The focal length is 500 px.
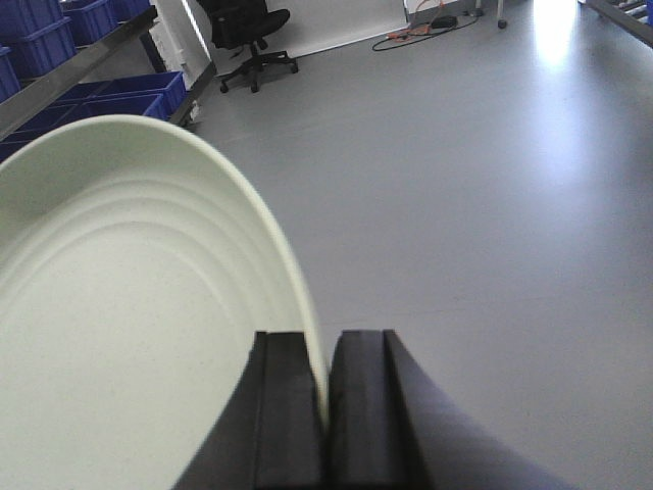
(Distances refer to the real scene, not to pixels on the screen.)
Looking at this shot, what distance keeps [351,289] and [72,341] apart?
4.650 feet

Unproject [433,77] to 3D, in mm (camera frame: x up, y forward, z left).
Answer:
(858, 2867, -610)

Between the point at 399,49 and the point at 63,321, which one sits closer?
the point at 63,321

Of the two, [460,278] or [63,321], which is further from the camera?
[460,278]

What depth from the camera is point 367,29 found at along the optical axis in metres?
3.863

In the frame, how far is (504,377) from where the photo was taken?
118.4cm

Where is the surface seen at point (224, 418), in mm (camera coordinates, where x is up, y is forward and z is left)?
(-32, 87, 17)

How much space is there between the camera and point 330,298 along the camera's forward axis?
159.3 cm

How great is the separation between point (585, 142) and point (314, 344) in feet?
6.720

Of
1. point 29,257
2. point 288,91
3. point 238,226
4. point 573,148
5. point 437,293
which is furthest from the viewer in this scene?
point 288,91

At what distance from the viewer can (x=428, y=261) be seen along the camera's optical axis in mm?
1597

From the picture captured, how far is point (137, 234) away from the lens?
19.6 cm

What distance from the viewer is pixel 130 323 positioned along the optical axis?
193mm

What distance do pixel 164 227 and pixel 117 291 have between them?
3.3 cm

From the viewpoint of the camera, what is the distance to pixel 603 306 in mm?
1261

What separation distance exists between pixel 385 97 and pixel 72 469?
281.3 centimetres

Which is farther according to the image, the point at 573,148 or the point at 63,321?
the point at 573,148

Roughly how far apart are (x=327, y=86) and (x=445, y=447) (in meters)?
3.358

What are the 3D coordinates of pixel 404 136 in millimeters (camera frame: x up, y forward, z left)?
(433, 2366, -371)

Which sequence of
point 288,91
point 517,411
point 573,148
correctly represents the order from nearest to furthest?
point 517,411, point 573,148, point 288,91

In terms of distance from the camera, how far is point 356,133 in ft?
8.397

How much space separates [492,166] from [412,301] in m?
0.745

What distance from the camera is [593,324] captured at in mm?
1229
